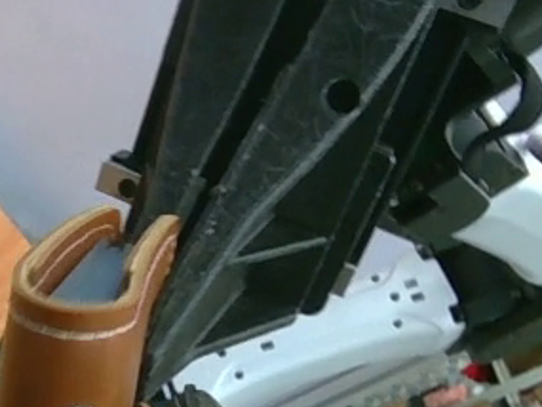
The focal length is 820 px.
I need to know: is the spot at pixel <63, 366> over 4.1 centimetres from the camera? yep
I need to know: is the spot at pixel <303, 44> over 11 centimetres from the camera? yep
I need to know: is the spot at pixel <141, 164> over 30 centimetres from the camera? nope
I need to know: is the spot at pixel <358, 149> over 40 centimetres from the camera? nope
I need to know: is the spot at pixel <183, 345> over 9.3 centimetres from the camera? yep
